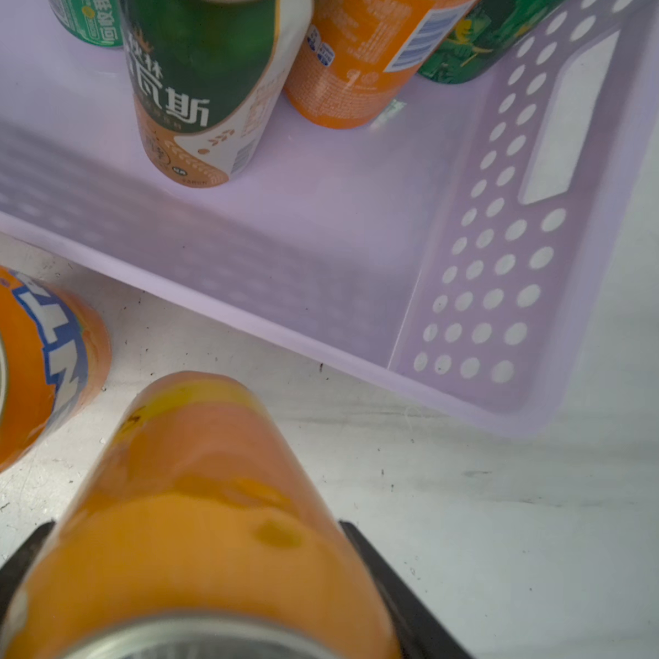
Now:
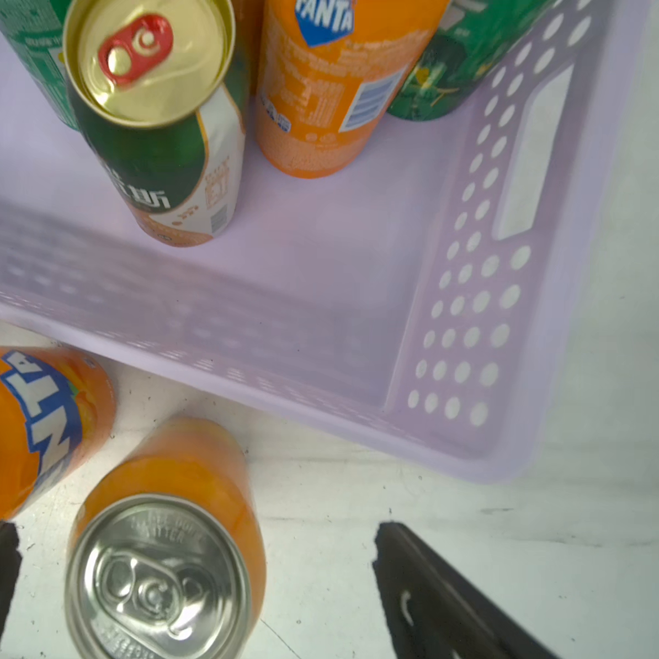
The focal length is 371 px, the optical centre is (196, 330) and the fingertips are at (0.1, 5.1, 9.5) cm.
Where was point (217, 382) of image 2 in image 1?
[243, 316]
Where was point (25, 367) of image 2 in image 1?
[34, 288]
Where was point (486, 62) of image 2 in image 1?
[523, 26]
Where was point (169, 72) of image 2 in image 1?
out of view
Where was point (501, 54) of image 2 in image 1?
[537, 20]
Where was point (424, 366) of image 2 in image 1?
[434, 329]
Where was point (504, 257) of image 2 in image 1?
[533, 221]
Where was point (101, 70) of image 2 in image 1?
out of view
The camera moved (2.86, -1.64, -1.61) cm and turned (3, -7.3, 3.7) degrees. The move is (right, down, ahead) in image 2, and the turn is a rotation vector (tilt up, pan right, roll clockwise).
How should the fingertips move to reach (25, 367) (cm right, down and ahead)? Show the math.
Match in image 1: (34, 288)
Lens distortion: small
Corrected for the turn = (34, 288) rotated by (-3, 7.3, -3.7) degrees = (86, 318)
Shift in x = 86 - 25 = 61 px
Pixels from centre = 86 - 196 = -110 px
Depth = (focal length * move right - pixels from centre * move ahead) / shift = (371 * 2.86 - (-110) * (-1.61)) / 61 = (1061.06 - 177.1) / 61 = 883.96 / 61 = 14.5 cm
Right of the camera = (x - centre x) * depth / focal length = (25 - 196) * 14.5 / 371 = -6.7 cm
Down from the camera = (y - centre y) * depth / focal length = (367 - 330) * 14.5 / 371 = 1.4 cm
Offset = (right, down, depth) - fingertips = (-6.7, 1.4, 14.5) - (0.1, 5.1, 9.5) = (-6.8, -3.7, 5.0) cm
If I closed now, would that point be between the fingertips? no
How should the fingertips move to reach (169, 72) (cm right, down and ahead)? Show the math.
Match in image 1: out of view, so can't triangulate
Depth by eye ~ 11.6 cm
Right of the camera ~ -0.9 cm
Down from the camera ~ -7.5 cm
Offset = (right, down, depth) - fingertips = (-0.9, -7.5, 11.6) - (0.1, 5.1, 9.5) = (-1.0, -12.6, 2.1) cm
If I closed now, would that point be between the fingertips? no
